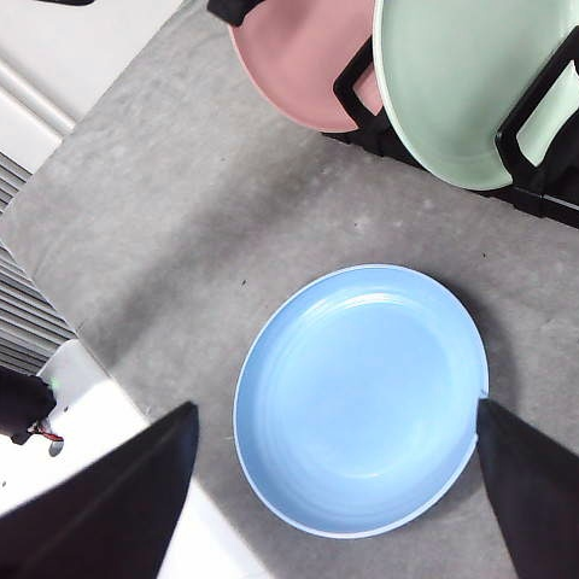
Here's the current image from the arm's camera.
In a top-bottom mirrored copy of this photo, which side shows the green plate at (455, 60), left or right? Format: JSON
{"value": "right"}
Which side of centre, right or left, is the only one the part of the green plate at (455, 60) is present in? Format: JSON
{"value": "right"}
